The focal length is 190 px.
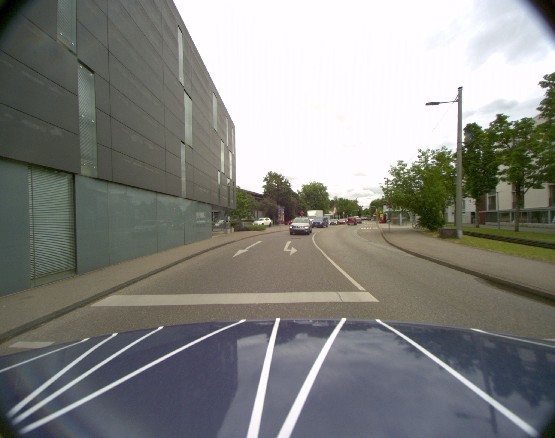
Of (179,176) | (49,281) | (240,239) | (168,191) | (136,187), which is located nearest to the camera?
(49,281)

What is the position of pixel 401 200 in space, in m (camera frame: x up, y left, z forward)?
(1.77, -10.41, 16.51)

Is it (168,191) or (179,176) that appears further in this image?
(179,176)

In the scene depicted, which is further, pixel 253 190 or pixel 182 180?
pixel 253 190

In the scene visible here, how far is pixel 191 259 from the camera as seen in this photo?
7.83 meters

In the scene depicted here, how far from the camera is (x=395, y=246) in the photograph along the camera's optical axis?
423 inches

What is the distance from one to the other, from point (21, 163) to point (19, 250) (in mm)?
1896

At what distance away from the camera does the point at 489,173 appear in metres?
21.6

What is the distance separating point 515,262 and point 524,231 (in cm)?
1960

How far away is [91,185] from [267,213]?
38280mm

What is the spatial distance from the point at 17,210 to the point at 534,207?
42.3 metres

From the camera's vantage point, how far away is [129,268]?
657 cm

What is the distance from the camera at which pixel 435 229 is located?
1695cm

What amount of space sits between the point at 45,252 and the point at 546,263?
47.6 feet

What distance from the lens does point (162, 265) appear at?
7.02 m

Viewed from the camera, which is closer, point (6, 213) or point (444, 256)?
point (6, 213)

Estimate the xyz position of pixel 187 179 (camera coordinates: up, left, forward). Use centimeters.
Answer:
(252, 543, 1166)

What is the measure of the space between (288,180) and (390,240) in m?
37.5

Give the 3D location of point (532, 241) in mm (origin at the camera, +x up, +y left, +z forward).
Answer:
(-1333, -16480, 12629)

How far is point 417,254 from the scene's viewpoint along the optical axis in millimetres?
8373

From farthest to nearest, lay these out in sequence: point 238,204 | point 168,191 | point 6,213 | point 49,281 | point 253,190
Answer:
point 253,190, point 238,204, point 168,191, point 49,281, point 6,213

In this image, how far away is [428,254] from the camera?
8.45 meters

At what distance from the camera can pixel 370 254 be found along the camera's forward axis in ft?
29.5
